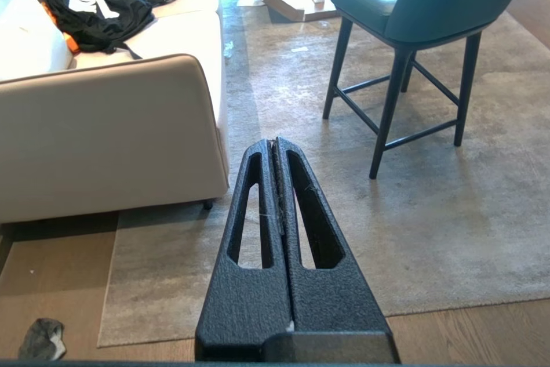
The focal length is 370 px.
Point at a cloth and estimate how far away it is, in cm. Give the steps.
Pixel: (43, 338)
Edges: (24, 339), (62, 339)
Apparent span = 62 - 24 = 38 px
True span ≈ 11.1 cm
Distance = focal length * true span / apparent span = 370 * 11.1 / 38 = 108.1 cm
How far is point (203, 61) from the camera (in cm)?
126.8
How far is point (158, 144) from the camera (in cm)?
102.4
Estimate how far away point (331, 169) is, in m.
1.430
